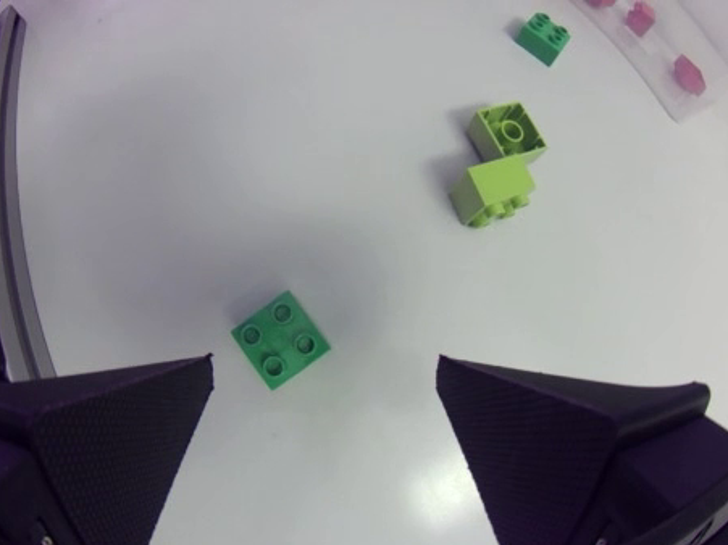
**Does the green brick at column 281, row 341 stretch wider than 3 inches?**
no

